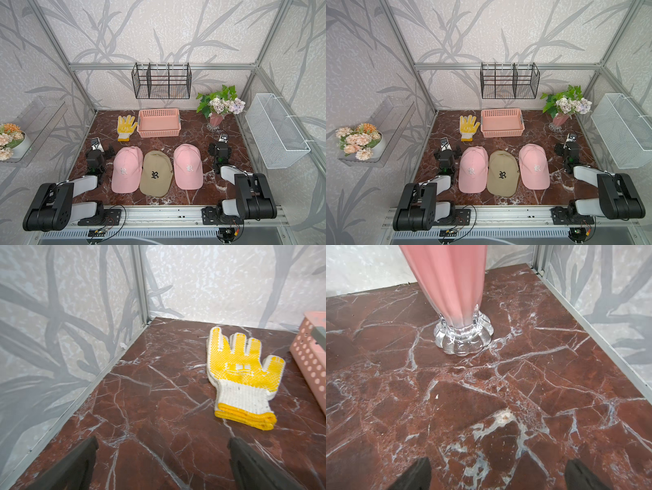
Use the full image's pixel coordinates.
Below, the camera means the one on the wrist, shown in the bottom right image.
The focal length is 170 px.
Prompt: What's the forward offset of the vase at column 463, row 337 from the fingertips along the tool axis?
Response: 17 cm

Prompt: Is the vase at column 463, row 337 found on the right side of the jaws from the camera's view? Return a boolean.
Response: False

